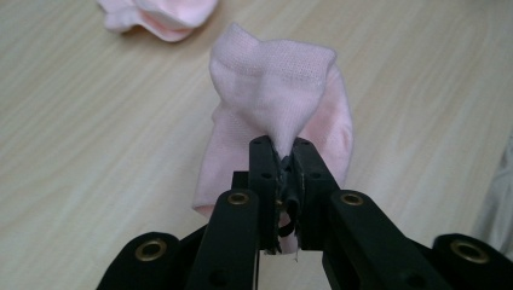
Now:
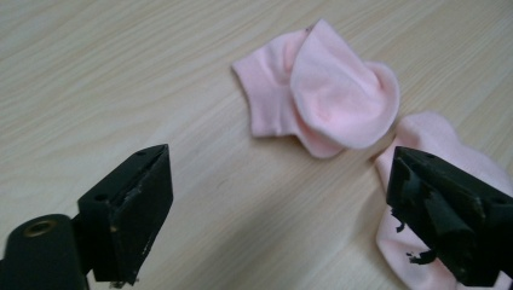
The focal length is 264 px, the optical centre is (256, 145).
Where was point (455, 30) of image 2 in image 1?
[341, 17]
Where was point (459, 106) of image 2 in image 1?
[351, 94]
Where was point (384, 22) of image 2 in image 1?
[272, 26]
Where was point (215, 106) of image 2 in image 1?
[122, 156]
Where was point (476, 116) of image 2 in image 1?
[367, 99]
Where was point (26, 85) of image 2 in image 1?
out of view
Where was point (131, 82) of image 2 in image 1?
[36, 153]
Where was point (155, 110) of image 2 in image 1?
[65, 175]
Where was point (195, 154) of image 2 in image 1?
[110, 207]
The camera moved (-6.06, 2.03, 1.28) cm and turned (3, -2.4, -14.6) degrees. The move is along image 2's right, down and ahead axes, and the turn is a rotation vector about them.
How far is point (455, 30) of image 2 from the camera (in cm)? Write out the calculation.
Same point in image 1: (341, 17)
Lens distortion: small
Corrected for the turn = (341, 17) rotated by (-3, 2.4, 14.6) degrees = (379, 58)
Parallax in x = 379 - 455 = -76 px
Pixels from centre = 379 - 256 = 123 px
Depth = (focal length * move right - pixels from centre * move ahead) / parallax = (264 * (-6.06) - 123 * 1.28) / (-76) = (-1599.84 - 157.44) / (-76) = -1757.28 / (-76) = 23.1 cm
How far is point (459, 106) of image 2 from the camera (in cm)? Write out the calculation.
Same point in image 1: (351, 94)
Lens distortion: small
Corrected for the turn = (351, 94) rotated by (-3, 2.4, 14.6) degrees = (371, 134)
Parallax in x = 371 - 459 = -88 px
Pixels from centre = 371 - 256 = 115 px
Depth = (focal length * move right - pixels from centre * move ahead) / parallax = (264 * (-6.06) - 115 * 1.28) / (-88) = (-1599.84 - 147.2) / (-88) = -1747.04 / (-88) = 19.9 cm
